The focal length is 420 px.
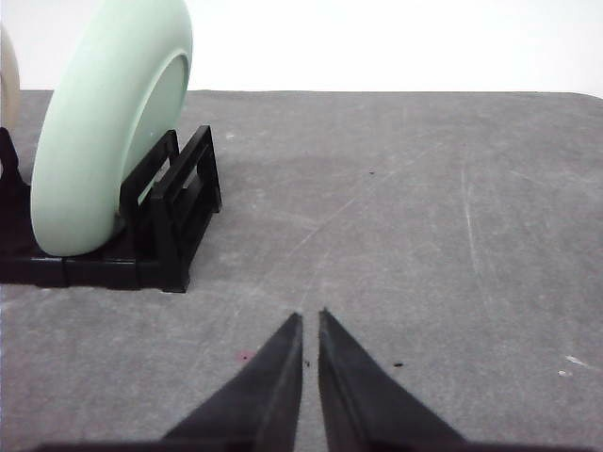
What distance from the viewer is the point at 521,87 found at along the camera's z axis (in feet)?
2.228

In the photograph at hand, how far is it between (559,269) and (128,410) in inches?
11.89

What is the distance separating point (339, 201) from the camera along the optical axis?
40.2 centimetres

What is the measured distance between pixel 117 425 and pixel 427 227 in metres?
0.266

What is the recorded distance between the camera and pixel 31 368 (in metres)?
0.246

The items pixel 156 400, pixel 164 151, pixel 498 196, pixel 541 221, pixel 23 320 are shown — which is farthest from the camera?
pixel 498 196

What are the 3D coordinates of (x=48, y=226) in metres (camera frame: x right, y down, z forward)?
(-0.142, 0.001, 0.233)

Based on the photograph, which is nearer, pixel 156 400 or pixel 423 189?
pixel 156 400

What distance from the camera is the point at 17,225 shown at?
360 mm

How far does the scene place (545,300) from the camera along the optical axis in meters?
0.291

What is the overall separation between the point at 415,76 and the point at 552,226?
0.391m

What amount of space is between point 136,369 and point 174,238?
0.269 feet

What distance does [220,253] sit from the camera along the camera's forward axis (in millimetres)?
335

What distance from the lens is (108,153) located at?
0.754 feet

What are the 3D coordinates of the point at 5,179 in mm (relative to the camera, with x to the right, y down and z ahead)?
(-263, -39, 369)

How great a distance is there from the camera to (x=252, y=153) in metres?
0.494

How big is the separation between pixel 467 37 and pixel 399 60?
10.4 centimetres

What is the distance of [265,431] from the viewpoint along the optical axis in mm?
69

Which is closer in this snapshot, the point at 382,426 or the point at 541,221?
the point at 382,426

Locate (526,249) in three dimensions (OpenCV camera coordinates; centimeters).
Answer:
(17.2, 1.9, 34.0)

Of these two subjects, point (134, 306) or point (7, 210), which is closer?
point (134, 306)

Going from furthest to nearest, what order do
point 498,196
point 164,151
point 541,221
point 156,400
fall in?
point 498,196
point 541,221
point 164,151
point 156,400

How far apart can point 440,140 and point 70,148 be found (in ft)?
1.384
